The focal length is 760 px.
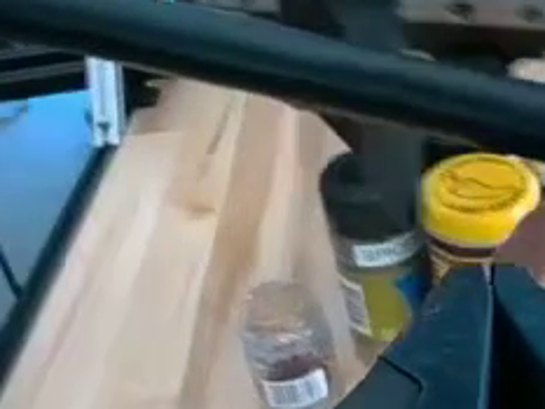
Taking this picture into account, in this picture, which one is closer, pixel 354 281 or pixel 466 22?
pixel 466 22

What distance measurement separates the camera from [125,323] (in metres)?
0.450

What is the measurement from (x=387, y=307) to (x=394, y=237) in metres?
0.041

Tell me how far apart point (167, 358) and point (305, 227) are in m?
0.119

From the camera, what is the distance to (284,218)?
0.497m

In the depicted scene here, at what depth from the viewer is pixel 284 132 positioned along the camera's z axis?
1.928 feet

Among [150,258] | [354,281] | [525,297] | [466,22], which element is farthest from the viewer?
[150,258]

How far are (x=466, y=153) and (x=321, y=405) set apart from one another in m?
0.137

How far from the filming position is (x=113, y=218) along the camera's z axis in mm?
541

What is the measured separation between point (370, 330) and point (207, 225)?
18.1 cm

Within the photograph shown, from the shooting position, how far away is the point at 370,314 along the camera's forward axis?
1.158 feet

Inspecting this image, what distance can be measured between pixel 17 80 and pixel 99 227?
0.264 metres

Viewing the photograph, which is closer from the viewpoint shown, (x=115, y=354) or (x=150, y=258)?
(x=115, y=354)

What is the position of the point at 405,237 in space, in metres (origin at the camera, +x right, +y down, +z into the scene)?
(0.058, 0.014, 0.325)

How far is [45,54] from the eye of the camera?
753mm

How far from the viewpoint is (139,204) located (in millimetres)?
551

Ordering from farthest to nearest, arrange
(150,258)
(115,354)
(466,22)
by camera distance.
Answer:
(150,258) > (115,354) > (466,22)

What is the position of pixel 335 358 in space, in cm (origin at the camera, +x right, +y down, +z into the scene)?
(3.2, 7.4, 37.1)

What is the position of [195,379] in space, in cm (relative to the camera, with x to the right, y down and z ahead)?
(-3.7, 8.8, 40.2)

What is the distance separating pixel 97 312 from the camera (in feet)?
1.522

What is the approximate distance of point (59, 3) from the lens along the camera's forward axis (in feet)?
0.205

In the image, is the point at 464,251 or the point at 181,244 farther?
the point at 181,244

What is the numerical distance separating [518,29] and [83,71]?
1.854 feet
